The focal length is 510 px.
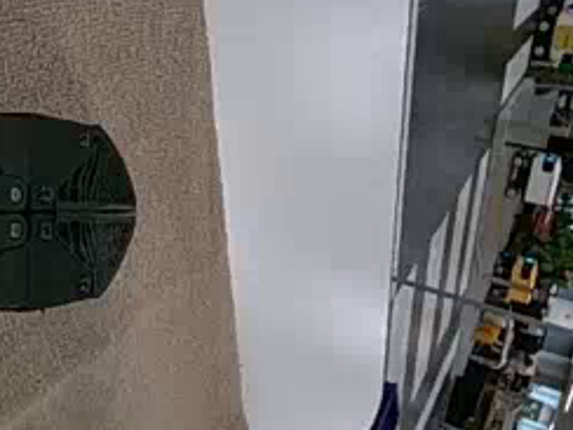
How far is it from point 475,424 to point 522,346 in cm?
156.5

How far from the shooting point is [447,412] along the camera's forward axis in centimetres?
808.9

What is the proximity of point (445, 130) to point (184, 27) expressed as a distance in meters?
4.038

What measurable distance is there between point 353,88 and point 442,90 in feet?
11.675

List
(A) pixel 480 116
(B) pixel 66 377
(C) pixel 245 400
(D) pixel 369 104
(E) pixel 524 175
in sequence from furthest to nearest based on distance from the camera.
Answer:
(E) pixel 524 175 > (A) pixel 480 116 > (D) pixel 369 104 > (C) pixel 245 400 > (B) pixel 66 377

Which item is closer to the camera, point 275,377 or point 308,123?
point 308,123

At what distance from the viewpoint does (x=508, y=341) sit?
26.015 ft

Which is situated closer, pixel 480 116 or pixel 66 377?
pixel 66 377

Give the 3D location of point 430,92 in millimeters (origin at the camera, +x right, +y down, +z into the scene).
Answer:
(1017, -860, 3531)

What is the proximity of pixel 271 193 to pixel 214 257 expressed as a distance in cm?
8.4

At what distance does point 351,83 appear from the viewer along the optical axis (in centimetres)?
45.5

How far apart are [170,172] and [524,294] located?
9.155 meters

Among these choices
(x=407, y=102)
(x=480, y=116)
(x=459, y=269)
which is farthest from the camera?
(x=459, y=269)

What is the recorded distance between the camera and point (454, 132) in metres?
4.337

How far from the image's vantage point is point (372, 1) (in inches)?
17.86

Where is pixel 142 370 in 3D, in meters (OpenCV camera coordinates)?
(-0.081, 0.087, 0.288)

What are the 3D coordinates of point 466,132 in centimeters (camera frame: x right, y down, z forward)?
(168.3, -77.0, 468.9)

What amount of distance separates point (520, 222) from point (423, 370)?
5.091m

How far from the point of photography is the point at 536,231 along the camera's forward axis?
9389mm

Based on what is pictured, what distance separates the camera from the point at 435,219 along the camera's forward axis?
4.419m

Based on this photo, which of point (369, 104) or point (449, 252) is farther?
point (449, 252)

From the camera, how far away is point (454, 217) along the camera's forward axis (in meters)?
5.127

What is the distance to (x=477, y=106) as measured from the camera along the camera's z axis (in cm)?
492.3
